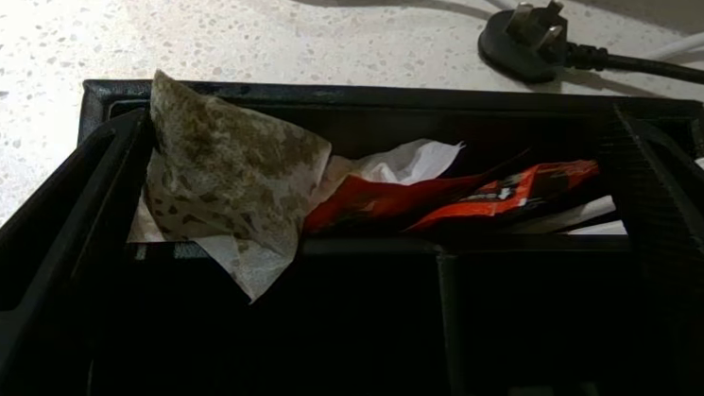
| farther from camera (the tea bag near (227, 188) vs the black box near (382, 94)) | The black box |
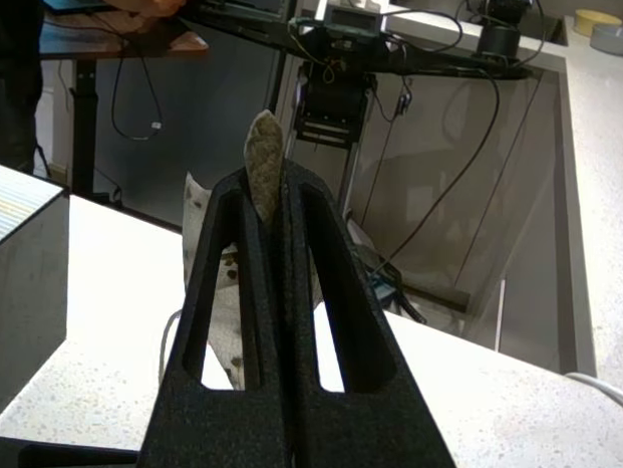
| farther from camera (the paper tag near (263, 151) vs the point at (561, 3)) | The point at (561, 3) |
